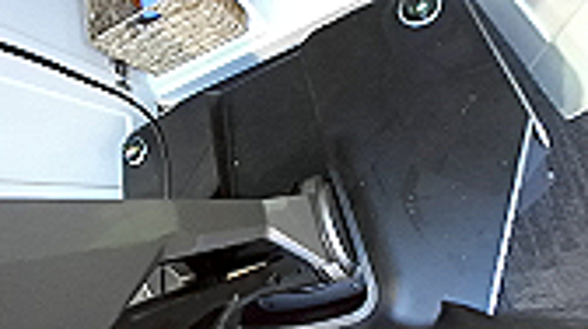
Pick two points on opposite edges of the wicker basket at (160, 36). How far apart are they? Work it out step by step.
Actual size ≈ 31.0 cm
Opposite edges: (92, 36), (236, 36)
Apparent size = 236 − 92 = 144 px
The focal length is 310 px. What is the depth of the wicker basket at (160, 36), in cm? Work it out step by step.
Depth = focal length × actual size / apparent size = 310 × 31.0 / 144 = 66.7 cm
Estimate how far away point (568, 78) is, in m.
0.45
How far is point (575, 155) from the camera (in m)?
0.54
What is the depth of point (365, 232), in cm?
38.5
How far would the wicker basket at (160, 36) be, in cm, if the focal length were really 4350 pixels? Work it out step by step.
Depth = focal length × actual size / apparent size = 4350 × 31.0 / 144 = 936.5 cm
